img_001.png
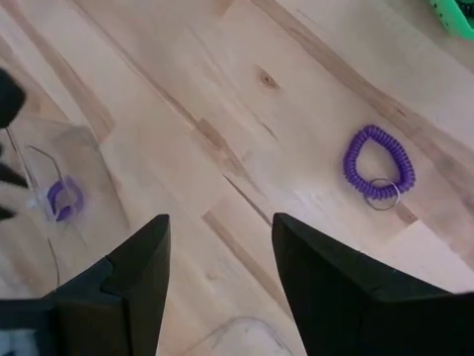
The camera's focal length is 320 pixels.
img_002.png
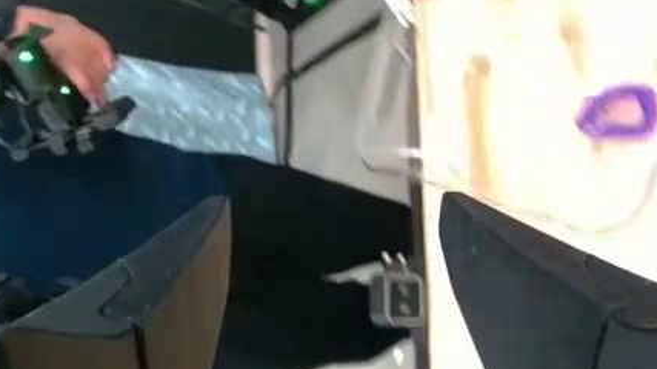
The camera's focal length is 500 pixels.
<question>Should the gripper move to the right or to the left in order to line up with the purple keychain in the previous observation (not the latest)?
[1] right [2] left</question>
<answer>[1] right</answer>
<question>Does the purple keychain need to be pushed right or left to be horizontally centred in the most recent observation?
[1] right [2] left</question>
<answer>[2] left</answer>
